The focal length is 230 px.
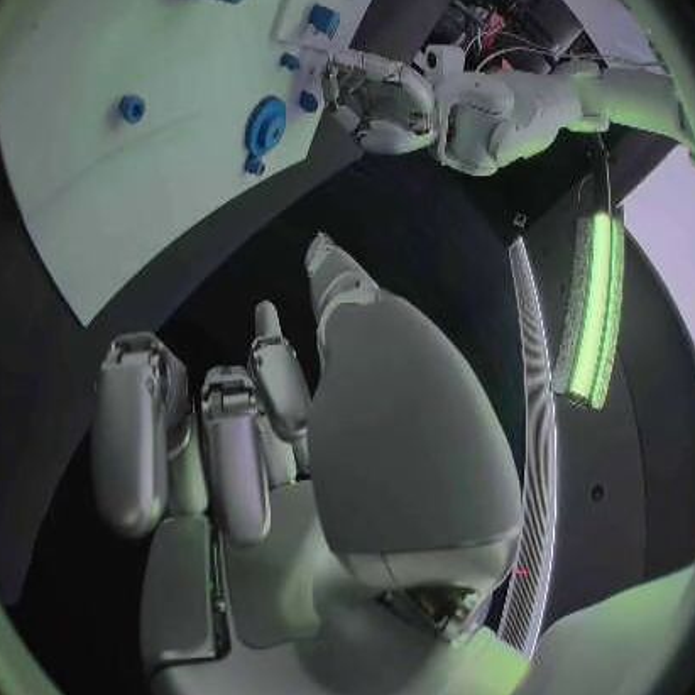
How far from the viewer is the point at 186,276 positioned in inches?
10.52

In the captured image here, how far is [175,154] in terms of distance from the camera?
5.18 inches

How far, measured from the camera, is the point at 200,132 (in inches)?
5.56

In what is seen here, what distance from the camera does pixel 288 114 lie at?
23.6cm

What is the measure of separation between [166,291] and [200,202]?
108 millimetres

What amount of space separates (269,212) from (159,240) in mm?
258

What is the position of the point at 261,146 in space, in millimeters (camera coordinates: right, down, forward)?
(-99, -191, 216)

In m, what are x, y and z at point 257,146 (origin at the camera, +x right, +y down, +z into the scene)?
(-0.103, -0.190, 0.214)

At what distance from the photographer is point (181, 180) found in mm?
158

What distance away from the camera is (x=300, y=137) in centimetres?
30.5

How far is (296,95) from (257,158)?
88mm

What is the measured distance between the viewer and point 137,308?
0.642 feet

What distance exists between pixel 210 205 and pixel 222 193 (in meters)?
0.02

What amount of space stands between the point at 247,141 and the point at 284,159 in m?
0.13

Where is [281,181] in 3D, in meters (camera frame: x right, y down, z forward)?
(-0.118, -0.242, 0.362)

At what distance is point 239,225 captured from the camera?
1.074 ft

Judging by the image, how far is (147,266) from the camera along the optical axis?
0.18m

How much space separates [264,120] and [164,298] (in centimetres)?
22.0
